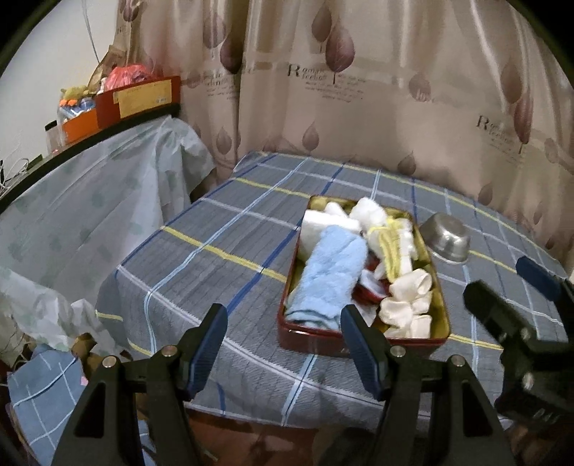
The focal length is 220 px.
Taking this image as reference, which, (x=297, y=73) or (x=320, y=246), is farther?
(x=297, y=73)

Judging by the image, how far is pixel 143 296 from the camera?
0.792ft

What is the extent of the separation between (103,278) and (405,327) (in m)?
0.83

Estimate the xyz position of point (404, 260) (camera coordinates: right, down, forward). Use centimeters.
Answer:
(13.9, 1.5, 22.6)

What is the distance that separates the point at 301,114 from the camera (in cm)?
55.6

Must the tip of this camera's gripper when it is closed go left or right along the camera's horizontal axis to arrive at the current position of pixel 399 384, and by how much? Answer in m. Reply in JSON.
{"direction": "right", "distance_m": 0.038}

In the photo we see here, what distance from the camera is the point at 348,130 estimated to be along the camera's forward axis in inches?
20.37

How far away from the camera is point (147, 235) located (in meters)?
0.68

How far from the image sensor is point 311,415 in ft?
0.53

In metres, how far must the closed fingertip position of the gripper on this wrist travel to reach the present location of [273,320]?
0.11

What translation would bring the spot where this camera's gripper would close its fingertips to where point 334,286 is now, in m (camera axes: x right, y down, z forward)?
(0.048, 0.001, 0.065)

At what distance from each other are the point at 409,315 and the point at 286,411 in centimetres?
15.4

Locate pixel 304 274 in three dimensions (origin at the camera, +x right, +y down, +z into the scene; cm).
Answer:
(2.1, 2.7, 21.3)

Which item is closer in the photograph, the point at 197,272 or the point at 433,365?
the point at 433,365

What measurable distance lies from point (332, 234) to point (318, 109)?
47.5 centimetres

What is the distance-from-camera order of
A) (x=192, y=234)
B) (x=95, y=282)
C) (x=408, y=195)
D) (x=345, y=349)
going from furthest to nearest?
(x=95, y=282), (x=408, y=195), (x=192, y=234), (x=345, y=349)

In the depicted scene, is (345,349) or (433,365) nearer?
(433,365)

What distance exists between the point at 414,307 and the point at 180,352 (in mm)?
226

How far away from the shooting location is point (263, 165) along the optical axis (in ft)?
1.88

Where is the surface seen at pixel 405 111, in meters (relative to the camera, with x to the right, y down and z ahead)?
(0.302, -0.336, 0.406)

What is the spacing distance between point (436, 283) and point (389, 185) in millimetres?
360

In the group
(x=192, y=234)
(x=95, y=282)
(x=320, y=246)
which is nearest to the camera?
(x=320, y=246)

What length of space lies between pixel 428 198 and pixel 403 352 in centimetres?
53.2

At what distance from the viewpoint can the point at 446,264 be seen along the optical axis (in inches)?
11.70

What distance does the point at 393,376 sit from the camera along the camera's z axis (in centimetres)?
6.3

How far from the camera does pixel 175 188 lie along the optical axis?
2.523ft

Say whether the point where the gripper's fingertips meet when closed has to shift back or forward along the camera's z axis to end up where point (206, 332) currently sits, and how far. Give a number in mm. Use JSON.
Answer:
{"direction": "back", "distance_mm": 44}
